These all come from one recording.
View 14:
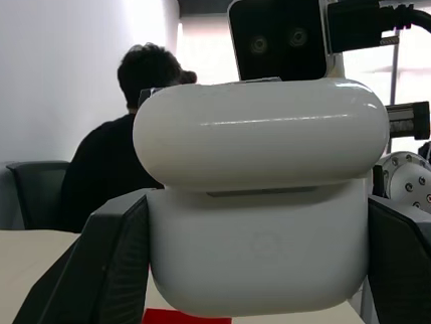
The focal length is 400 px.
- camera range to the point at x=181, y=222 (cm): 8.9
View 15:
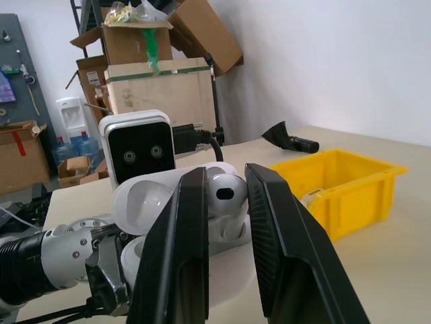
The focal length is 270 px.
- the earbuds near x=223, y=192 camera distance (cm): 9.2
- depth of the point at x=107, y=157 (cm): 17.4
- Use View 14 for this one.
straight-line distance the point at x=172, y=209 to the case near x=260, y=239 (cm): 2.1
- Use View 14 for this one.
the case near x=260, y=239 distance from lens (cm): 8.7
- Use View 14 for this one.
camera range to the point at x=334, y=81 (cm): 8.4
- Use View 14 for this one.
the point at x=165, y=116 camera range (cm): 8.0
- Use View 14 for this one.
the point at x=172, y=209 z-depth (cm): 8.9
